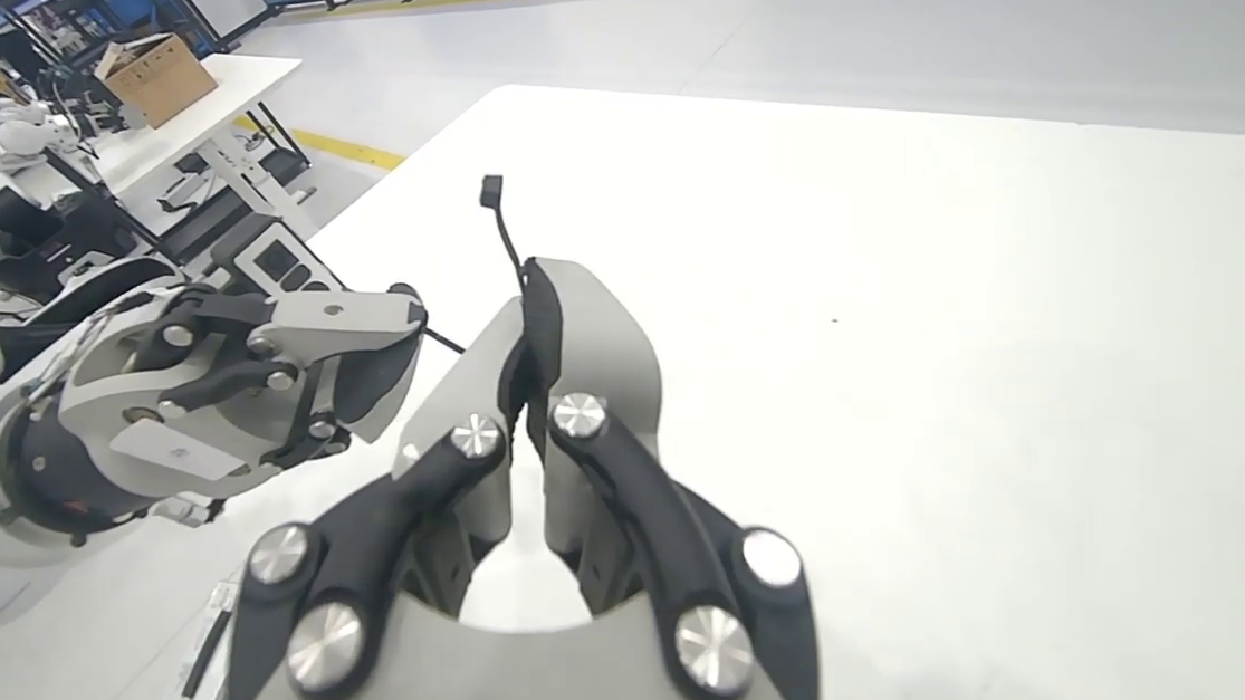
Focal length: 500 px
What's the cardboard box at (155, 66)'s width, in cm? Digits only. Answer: 23.1
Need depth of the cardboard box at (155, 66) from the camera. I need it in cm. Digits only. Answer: 136.2
